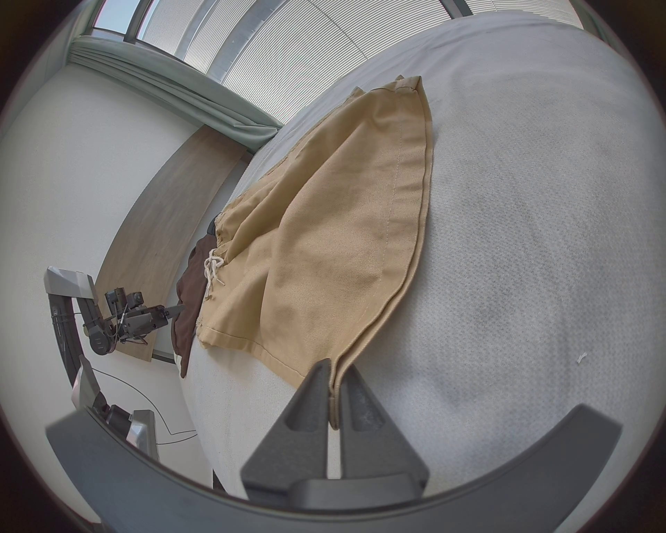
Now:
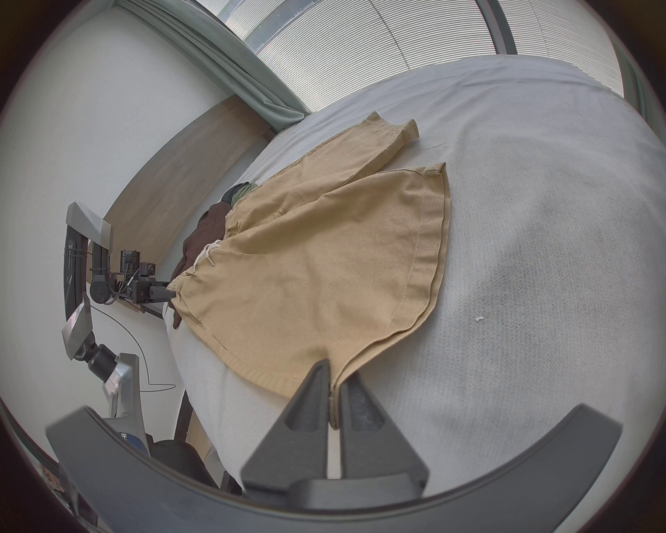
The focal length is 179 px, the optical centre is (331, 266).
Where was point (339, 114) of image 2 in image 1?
[308, 116]
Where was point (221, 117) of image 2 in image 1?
[195, 150]
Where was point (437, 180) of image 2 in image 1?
moved
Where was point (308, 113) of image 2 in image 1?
[281, 126]
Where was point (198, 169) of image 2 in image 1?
[182, 206]
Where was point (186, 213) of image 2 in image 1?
[178, 253]
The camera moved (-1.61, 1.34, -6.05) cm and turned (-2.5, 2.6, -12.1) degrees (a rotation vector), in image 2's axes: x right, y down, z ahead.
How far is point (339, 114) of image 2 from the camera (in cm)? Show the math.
Match in image 1: (308, 116)
Lens distortion: too large to triangulate
Depth ≈ 55.3 cm
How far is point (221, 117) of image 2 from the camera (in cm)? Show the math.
Match in image 1: (195, 150)
Lens distortion: too large to triangulate
Depth ≈ 85.6 cm
